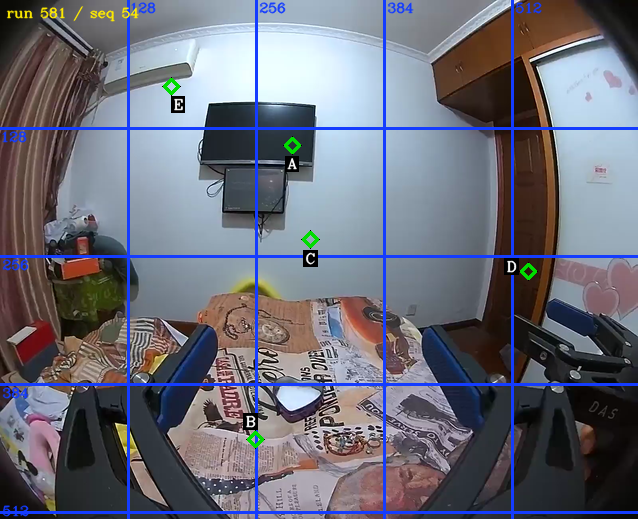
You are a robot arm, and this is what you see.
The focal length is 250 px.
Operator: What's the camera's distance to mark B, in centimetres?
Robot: 32 cm
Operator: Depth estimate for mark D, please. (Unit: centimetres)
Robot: 145 cm
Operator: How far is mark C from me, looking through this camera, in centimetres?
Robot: 163 cm
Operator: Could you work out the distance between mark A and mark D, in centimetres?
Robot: 204 cm
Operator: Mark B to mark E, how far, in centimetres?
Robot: 209 cm
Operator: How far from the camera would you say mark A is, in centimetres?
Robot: 144 cm
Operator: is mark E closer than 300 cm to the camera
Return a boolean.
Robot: true
